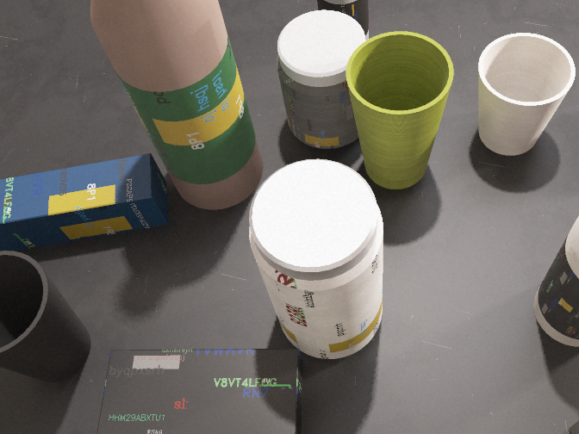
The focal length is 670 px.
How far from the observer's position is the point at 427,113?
0.438m

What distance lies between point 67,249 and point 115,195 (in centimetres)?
7.2

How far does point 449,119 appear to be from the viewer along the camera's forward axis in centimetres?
56.2

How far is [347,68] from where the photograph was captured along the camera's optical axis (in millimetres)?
455

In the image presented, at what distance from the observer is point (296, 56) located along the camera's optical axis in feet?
1.605

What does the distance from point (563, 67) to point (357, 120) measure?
16.1 centimetres

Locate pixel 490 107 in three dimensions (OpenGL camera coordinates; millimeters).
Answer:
(149, 82, -491)

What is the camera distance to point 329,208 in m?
0.359

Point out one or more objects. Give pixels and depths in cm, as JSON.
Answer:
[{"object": "jar", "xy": [320, 255], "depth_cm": 34.7}, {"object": "cup", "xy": [399, 86], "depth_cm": 50.5}]

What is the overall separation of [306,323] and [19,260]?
190 mm

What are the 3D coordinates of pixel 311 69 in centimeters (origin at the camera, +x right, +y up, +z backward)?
(1.6, 10.7, -48.2)

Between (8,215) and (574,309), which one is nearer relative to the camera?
(574,309)

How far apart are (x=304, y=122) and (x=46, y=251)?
0.232 m

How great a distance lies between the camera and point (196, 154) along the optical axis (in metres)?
0.476

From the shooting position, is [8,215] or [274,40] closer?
[8,215]

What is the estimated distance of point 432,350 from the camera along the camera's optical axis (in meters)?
0.470

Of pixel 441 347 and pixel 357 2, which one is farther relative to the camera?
pixel 357 2

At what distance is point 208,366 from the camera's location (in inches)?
17.79
